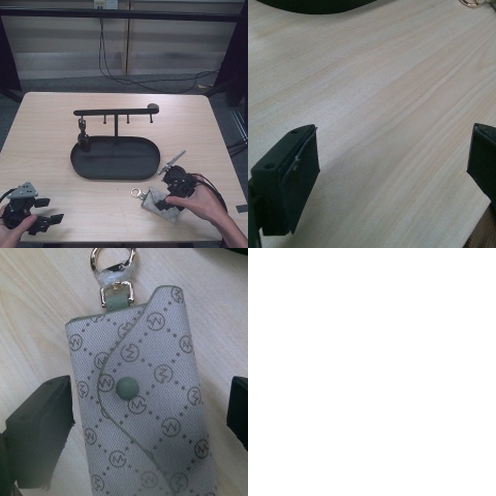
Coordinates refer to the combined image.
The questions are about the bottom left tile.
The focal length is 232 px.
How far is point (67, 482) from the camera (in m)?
0.142
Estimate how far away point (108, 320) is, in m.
0.116
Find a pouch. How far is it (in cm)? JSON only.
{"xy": [144, 402], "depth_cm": 10.7}
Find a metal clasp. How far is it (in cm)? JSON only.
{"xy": [114, 268], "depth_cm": 12.6}
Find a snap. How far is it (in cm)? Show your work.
Position in the image: (127, 387)
Opposite edges: (116, 388), (139, 388)
Size in pixels = 139 - 116 = 23 px
Real size ~ 1.0 cm
Depth = focal length * real size / size in pixels = 232 * 1.0 / 23 = 10.1 cm
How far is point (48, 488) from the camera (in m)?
0.144
